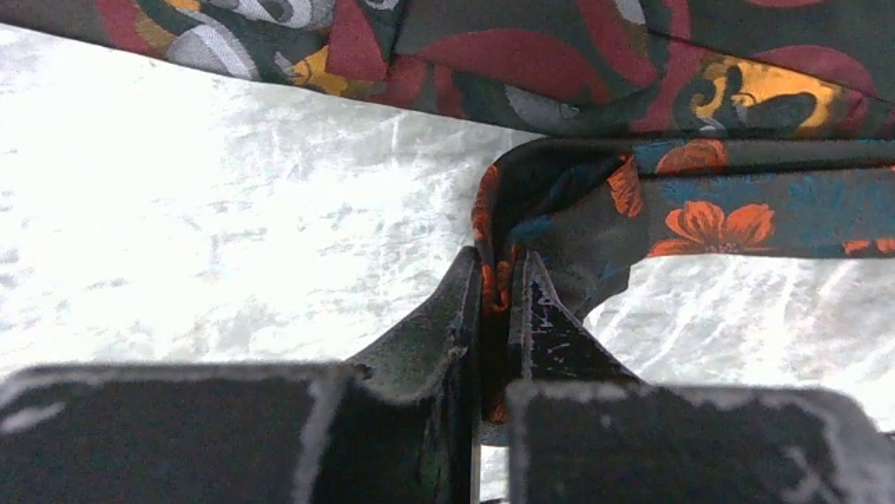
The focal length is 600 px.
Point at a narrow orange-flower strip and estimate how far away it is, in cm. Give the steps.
Location: (714, 231)
Endpoints: (671, 229), (772, 223)
Size in the image = √((772 − 671)² + (229 − 223)²) = 101 px
True size ≈ 3.5 cm
Depth = focal length × true size ÷ size in the image = 600 × 3.5 ÷ 101 = 20.8 cm
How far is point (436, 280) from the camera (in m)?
0.197
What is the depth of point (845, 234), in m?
0.202
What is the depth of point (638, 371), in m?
0.243
